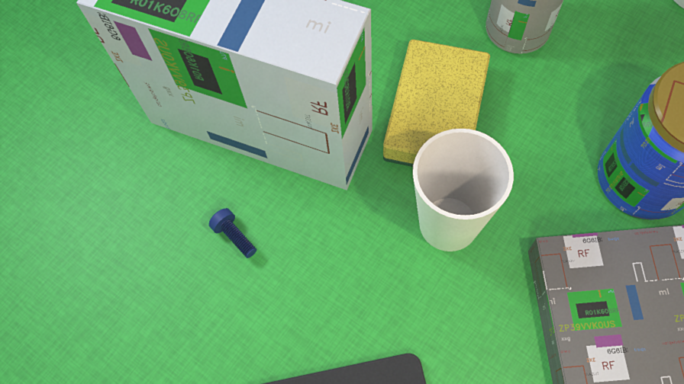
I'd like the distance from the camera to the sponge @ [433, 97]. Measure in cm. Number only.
61.8
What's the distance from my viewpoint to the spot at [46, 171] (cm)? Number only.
64.1
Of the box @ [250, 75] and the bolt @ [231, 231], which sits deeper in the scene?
bolt
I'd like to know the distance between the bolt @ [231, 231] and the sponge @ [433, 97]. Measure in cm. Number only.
21.2
